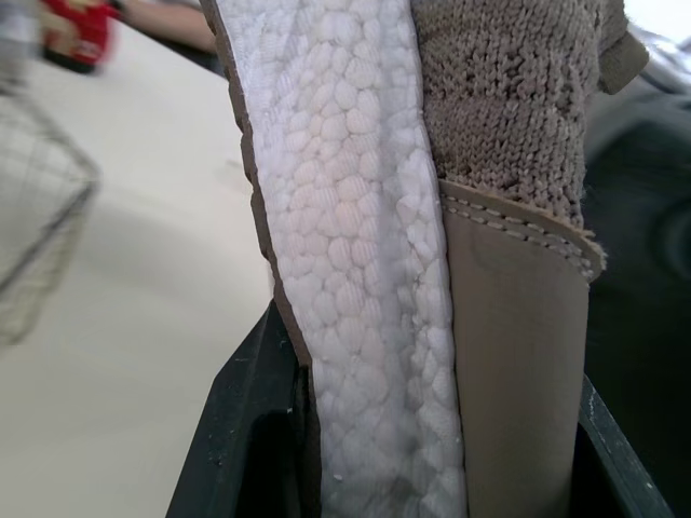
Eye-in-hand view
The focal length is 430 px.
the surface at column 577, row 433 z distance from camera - 6.2 cm.
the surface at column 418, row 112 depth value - 6.3 cm.
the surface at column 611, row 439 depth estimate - 6.1 cm.
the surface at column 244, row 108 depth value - 7.6 cm.
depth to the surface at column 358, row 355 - 6.0 cm.
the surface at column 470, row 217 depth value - 5.9 cm.
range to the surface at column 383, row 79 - 6.4 cm.
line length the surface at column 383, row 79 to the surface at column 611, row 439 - 6.3 cm.
